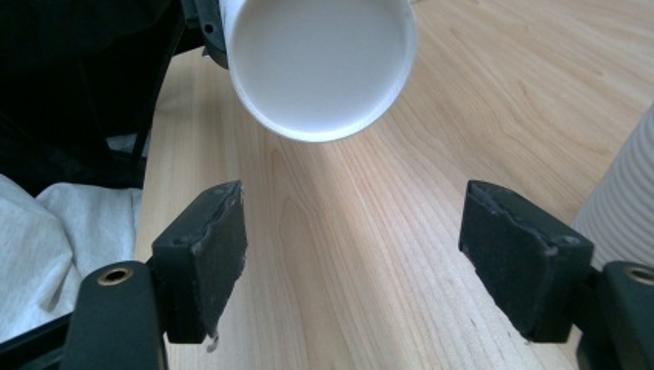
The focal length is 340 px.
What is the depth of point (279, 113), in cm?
10.9
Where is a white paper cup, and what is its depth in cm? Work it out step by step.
Location: (321, 53)
Edges: (230, 70), (409, 70)
Apparent size = 409 - 230 = 179 px
Physical size ≈ 5.5 cm
Distance = focal length × physical size / apparent size = 340 × 5.5 / 179 = 10.4 cm
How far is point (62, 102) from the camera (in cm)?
36.2
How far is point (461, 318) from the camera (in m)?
0.183
